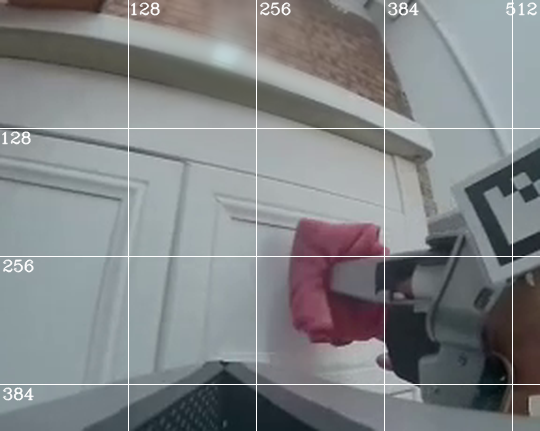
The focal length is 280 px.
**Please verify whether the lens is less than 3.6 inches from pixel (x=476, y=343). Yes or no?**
No

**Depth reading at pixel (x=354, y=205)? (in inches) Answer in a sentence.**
That's 13.2 inches.

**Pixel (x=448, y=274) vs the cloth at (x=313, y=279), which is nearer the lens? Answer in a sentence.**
Pixel (x=448, y=274) is closest.

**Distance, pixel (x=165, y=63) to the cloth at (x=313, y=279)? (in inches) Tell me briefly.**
Somewhere around 10.0 inches.

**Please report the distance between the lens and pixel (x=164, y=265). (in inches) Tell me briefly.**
Looks like 8.6 inches.

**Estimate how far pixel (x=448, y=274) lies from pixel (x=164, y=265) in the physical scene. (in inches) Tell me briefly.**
Around 7.8 inches, point to point.

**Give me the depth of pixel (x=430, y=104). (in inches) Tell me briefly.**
Estimated at 57.5 inches.

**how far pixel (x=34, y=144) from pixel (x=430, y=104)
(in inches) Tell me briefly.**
Best guess: 69.5 inches.

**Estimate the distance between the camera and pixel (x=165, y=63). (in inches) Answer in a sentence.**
That's 10.2 inches.

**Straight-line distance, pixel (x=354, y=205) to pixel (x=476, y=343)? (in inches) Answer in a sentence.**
That's roughly 9.1 inches.

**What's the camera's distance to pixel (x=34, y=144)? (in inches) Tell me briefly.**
7.9 inches.

